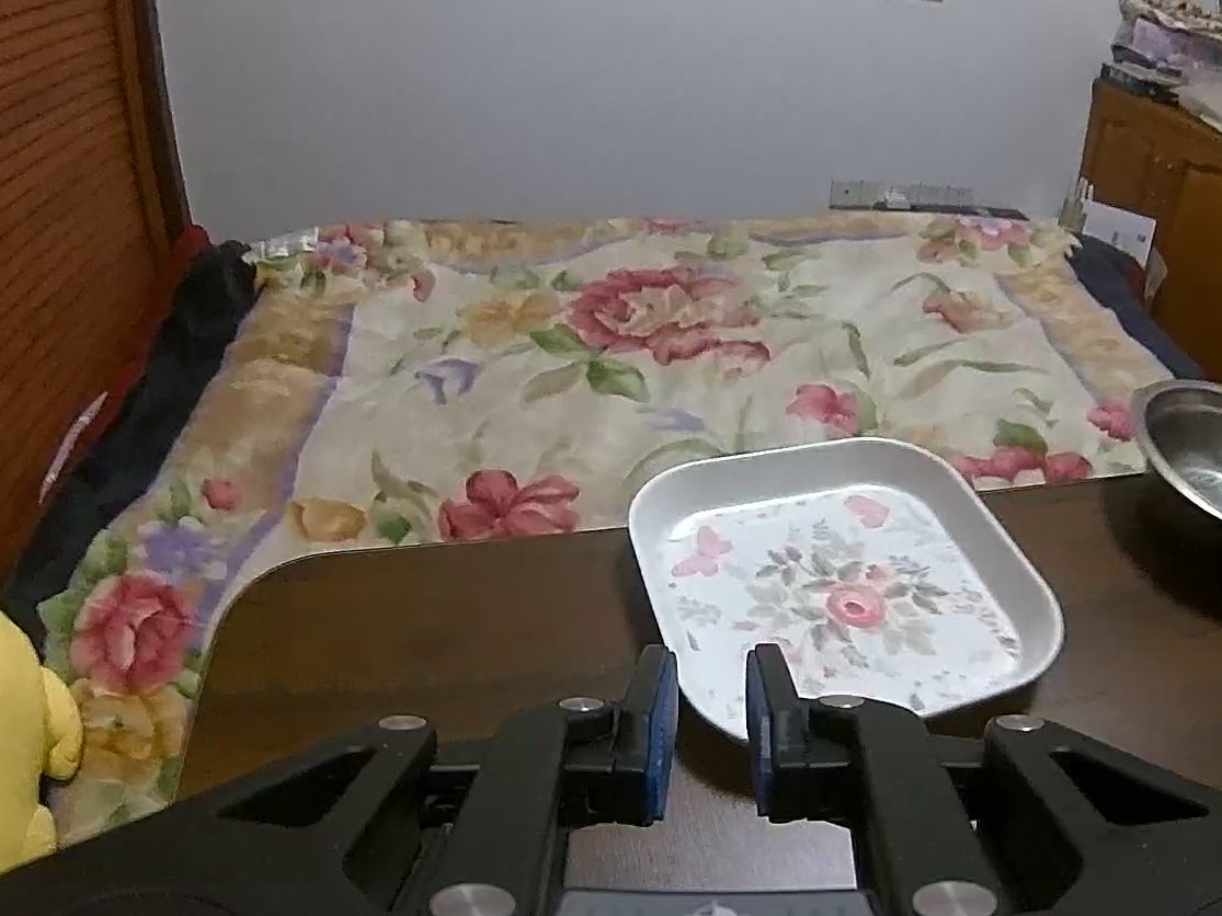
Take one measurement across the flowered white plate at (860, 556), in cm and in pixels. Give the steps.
Real span ~ 15.0 cm
Edge pixels: (654, 610), (1026, 557)
Span in the image = sqrt((1026 - 654)**2 + (610 - 557)**2) = 376 px
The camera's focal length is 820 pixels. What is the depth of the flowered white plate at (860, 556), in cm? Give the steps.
Distance = focal length * real span / span in the image = 820 * 15.0 / 376 = 32.7 cm
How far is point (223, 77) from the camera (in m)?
1.568
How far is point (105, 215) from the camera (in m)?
0.778
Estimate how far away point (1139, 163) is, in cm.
183.7
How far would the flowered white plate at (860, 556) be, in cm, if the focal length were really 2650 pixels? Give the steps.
Distance = focal length * real span / span in the image = 2650 * 15.0 / 376 = 105.7 cm
